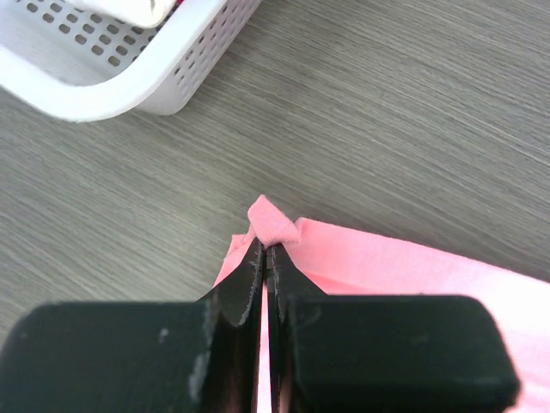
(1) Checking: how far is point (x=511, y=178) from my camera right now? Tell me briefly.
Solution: I'd say 22.5 cm.
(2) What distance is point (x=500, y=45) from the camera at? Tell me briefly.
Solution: 23.7 cm or so.
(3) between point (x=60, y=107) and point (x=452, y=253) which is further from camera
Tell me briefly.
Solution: I think point (x=452, y=253).
